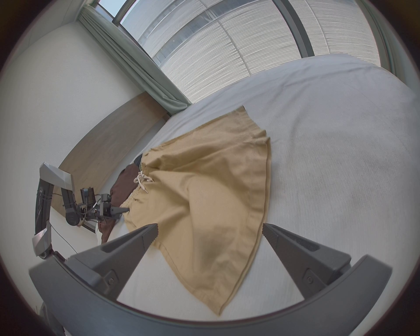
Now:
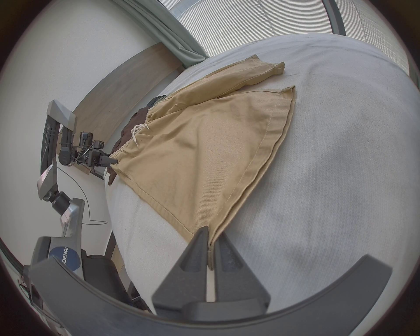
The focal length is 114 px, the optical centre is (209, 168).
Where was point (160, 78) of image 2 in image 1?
[147, 128]
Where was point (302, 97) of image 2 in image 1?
[287, 185]
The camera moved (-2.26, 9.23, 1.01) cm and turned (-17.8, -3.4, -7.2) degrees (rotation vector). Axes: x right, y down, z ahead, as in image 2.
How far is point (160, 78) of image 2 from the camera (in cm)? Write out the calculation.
Same point in image 1: (147, 128)
Lens distortion: too large to triangulate
Depth by eye: about 92.0 cm
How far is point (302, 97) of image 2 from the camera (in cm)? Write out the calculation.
Same point in image 1: (287, 185)
Lens distortion: too large to triangulate
Depth by eye: about 11.2 cm
